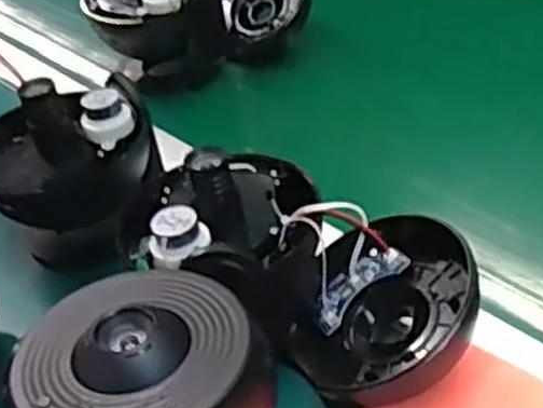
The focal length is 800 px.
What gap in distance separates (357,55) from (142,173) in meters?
0.272

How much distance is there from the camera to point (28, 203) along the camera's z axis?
52.3cm

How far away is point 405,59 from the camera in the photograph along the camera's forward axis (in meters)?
0.713

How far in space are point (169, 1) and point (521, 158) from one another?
31.0cm

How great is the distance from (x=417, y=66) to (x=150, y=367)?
0.456m

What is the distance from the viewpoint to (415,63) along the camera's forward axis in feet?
2.326

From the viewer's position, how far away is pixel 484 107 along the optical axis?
0.663m

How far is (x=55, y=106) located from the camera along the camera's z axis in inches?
20.47

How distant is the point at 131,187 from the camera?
21.22 inches

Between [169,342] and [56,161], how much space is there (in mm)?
227

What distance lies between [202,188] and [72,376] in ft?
0.447

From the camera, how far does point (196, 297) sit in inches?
14.40

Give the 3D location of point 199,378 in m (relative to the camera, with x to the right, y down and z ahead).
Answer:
(-0.029, 0.072, 0.328)

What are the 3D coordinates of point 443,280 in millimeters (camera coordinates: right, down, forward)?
(98, 43, 445)

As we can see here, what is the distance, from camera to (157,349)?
0.339 meters

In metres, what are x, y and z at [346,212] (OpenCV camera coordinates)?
(0.042, 0.005, 0.444)

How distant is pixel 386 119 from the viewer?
67.3 cm

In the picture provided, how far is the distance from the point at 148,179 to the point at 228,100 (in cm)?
17.8
